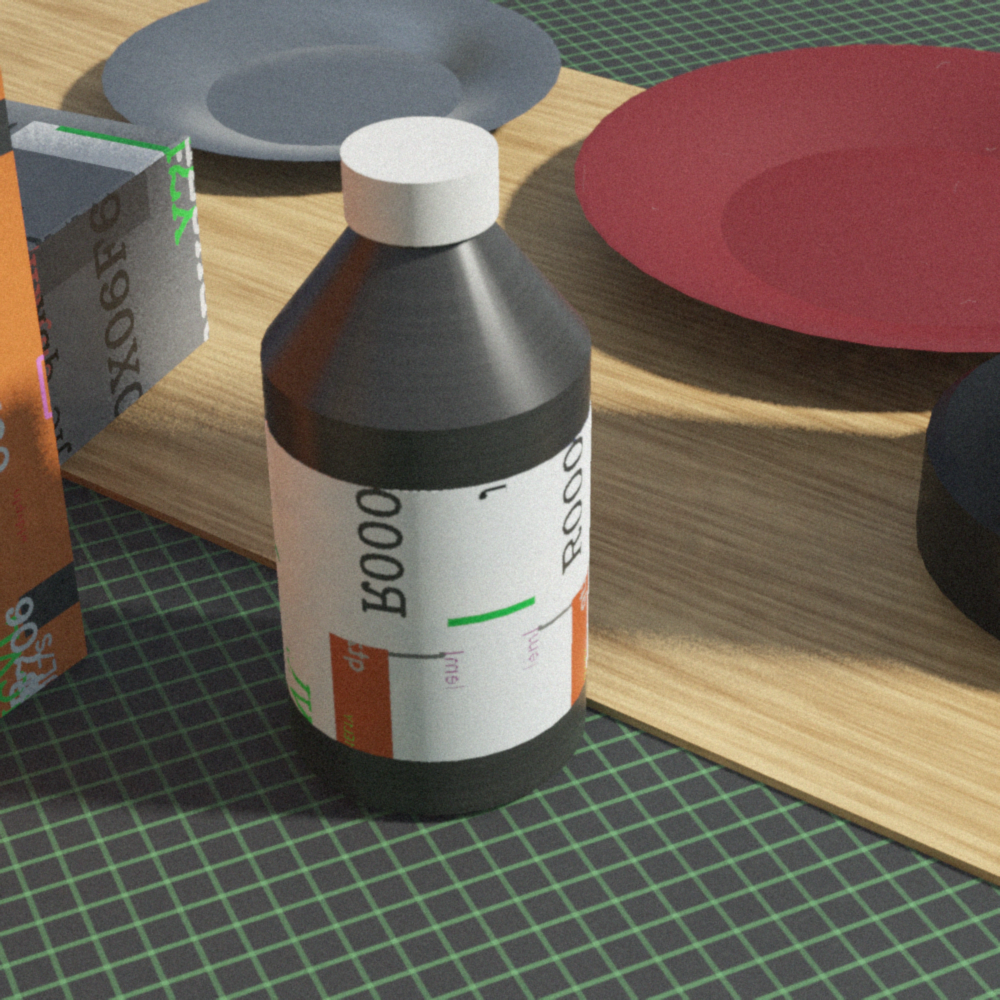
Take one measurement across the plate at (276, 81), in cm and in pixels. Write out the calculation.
True span ≈ 15.9 cm
Edge pixels: (102, 81), (556, 81)
Span in the image = 556 - 102 = 454 px
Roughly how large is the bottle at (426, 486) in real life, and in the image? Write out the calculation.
True span ≈ 14.7 cm
Edge pixels: (426, 117), (426, 814)
Span in the image = 814 - 117 = 697 px
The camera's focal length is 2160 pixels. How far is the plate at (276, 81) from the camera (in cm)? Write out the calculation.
Distance from the camera = focal length · true span / span in the image = 2160 · 15.9 / 454 = 75.6 cm
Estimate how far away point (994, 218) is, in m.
0.684
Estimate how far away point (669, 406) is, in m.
0.599
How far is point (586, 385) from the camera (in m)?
0.430
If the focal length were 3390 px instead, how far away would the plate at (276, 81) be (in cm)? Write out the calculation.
Distance from the camera = focal length · true span / span in the image = 3390 · 15.9 / 454 = 118.7 cm
